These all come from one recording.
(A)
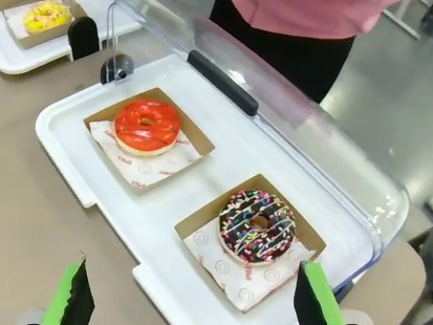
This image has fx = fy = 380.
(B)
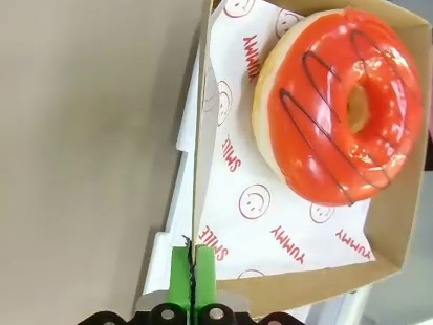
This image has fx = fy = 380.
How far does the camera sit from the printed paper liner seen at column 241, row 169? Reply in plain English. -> The depth is 0.18 m.
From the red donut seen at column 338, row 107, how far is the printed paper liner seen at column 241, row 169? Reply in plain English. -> They're about 0.05 m apart.
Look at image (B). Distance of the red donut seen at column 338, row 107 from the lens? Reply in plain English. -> The camera is 0.15 m from the red donut seen at column 338, row 107.
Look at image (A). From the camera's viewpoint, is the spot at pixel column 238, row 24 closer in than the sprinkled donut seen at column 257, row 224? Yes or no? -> No.
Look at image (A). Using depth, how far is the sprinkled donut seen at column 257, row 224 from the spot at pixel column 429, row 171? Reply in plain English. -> Best guess: 1.86 m.
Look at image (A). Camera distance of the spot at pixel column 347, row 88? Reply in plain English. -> Maybe 2.17 m.
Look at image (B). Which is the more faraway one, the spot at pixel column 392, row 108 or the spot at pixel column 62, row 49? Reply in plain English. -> The farther one is the spot at pixel column 62, row 49.
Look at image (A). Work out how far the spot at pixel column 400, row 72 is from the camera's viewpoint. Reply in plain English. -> Roughly 2.42 m from the viewpoint.
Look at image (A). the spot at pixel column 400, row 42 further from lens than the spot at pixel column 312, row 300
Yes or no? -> Yes.
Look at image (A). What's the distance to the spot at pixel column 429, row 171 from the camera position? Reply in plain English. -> It's roughly 1.91 m from the lens.
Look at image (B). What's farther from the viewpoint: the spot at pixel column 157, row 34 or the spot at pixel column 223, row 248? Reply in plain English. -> Probably the spot at pixel column 157, row 34.
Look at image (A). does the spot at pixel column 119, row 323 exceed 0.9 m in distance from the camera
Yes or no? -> No.
